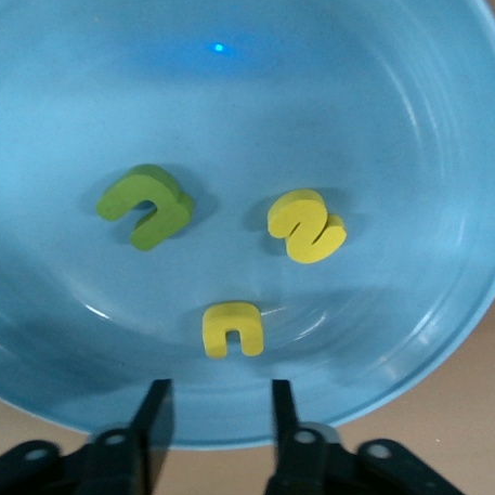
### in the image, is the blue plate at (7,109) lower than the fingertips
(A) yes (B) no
(B) no

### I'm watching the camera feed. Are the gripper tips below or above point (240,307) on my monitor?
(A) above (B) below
(B) below

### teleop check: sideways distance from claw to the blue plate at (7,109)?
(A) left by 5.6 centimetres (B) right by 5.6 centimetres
(A) left by 5.6 centimetres

